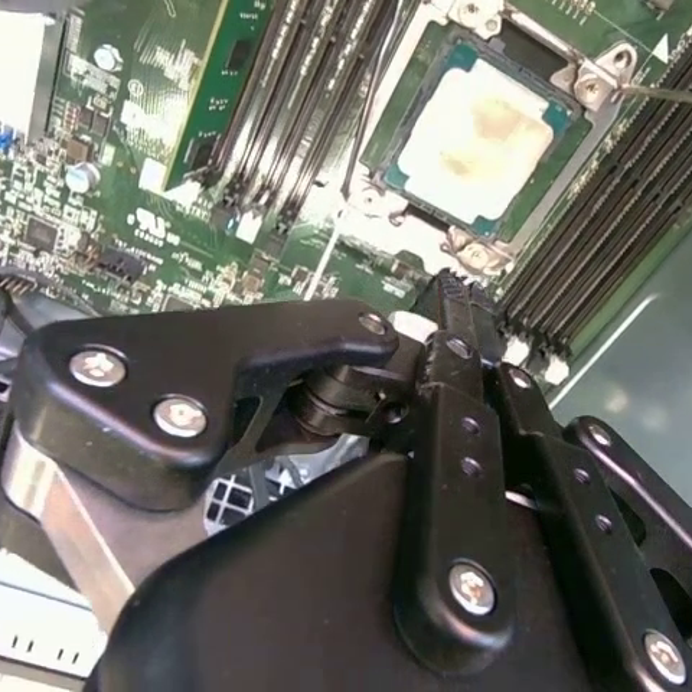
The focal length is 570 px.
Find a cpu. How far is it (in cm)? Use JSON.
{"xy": [476, 137], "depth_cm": 19.4}
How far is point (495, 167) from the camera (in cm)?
19.9
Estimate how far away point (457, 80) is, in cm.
18.4
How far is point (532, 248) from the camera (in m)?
0.22
